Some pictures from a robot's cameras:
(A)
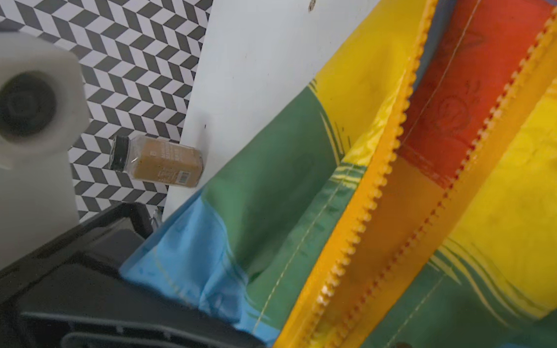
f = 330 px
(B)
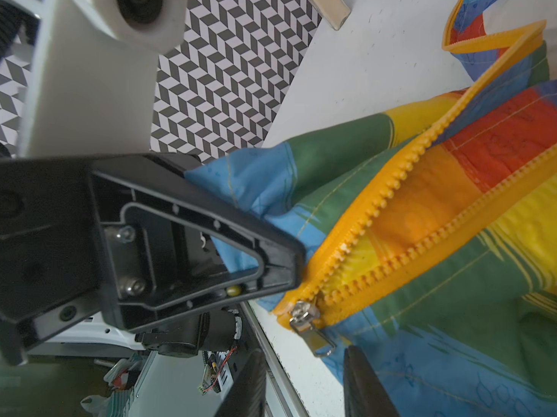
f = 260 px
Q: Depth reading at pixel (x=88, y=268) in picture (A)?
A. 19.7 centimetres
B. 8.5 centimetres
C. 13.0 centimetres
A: C
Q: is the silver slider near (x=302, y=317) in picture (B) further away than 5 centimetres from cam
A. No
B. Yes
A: B
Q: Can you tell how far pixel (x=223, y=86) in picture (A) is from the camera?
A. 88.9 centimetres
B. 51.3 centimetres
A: B
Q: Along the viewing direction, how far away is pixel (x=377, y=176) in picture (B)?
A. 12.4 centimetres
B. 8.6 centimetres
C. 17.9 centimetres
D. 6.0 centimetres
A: B
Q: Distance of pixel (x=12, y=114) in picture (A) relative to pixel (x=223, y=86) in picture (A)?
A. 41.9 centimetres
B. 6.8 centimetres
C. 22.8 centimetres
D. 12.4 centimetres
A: A
